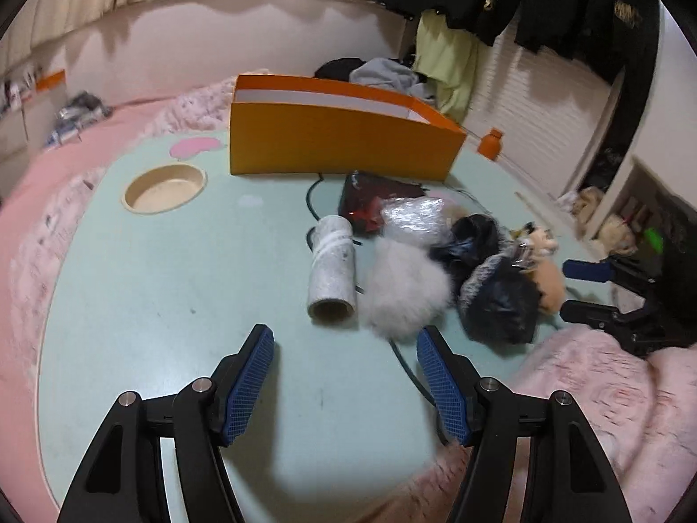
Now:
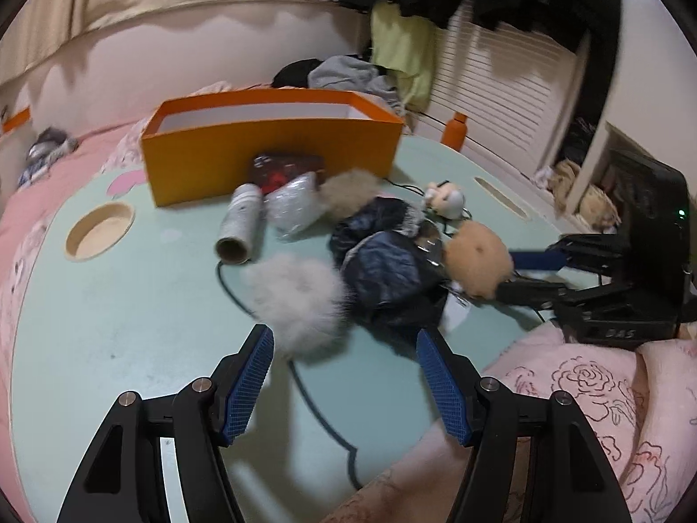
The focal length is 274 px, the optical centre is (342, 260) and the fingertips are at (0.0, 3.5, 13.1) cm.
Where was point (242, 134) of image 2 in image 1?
[319, 118]
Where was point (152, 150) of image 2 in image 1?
[237, 116]
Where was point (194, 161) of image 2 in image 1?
[276, 135]
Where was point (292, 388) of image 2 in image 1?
[390, 358]
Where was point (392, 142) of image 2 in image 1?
[453, 150]
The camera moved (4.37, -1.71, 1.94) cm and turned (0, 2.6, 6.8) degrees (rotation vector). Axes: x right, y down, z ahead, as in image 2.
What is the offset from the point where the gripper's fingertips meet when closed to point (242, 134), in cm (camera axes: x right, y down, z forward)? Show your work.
Same point in image 1: (319, 118)
Lens distortion: too large to triangulate
Depth by eye ≈ 18.6 cm
Right of the camera ≈ -7.8 cm
Down from the camera ≈ -9.7 cm
From the fingertips = (right, down, depth) - fingertips = (-7.8, -9.7, 18.6) - (0.0, 3.5, 13.1) = (-7.8, -13.2, 5.5) cm
Between the fingers? no
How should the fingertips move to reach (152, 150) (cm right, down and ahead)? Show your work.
Same point in image 1: (237, 116)
Lens distortion: too large to triangulate
Depth by eye ≈ 15.9 cm
Right of the camera ≈ -14.5 cm
Down from the camera ≈ -8.3 cm
From the fingertips = (right, down, depth) - fingertips = (-14.5, -8.3, 15.9) - (0.0, 3.5, 13.1) = (-14.5, -11.8, 2.8) cm
Between the fingers? no
